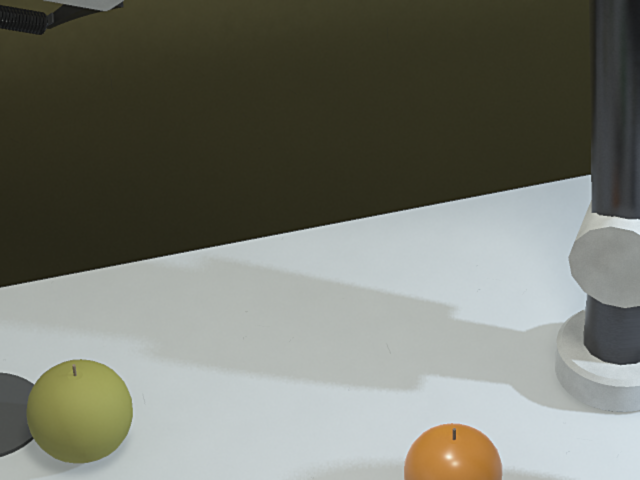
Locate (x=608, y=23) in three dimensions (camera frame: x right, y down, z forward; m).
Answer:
(0.204, -0.153, 1.401)

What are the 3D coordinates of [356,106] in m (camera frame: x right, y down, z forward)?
(0.037, -0.135, 2.004)

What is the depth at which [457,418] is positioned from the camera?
1592 millimetres

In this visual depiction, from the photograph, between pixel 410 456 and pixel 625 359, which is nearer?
pixel 410 456

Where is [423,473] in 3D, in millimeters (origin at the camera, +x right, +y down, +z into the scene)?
(77, 173, 1468)

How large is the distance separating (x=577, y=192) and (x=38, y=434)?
57.5 cm

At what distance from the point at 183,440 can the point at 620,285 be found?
36.5 centimetres

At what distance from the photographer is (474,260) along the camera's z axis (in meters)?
1.750

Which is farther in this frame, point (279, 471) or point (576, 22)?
point (576, 22)

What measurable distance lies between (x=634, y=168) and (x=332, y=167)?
614 mm

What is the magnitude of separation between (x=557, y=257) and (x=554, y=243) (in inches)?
0.78

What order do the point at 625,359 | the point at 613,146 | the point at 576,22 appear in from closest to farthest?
the point at 613,146 → the point at 625,359 → the point at 576,22

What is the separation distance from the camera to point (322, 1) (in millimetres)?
1917

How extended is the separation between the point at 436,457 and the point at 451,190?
675 millimetres

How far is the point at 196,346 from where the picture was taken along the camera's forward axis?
1667 millimetres

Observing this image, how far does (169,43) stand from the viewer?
189.7 centimetres

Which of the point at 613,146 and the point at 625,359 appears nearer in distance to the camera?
the point at 613,146

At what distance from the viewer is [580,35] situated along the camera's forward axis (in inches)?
79.87

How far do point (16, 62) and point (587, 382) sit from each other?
2.087 feet

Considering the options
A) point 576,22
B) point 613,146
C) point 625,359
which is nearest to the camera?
point 613,146

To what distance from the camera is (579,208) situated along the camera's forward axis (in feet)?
5.924

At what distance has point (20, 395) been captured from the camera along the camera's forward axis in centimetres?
161.8

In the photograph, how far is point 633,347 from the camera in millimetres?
1575
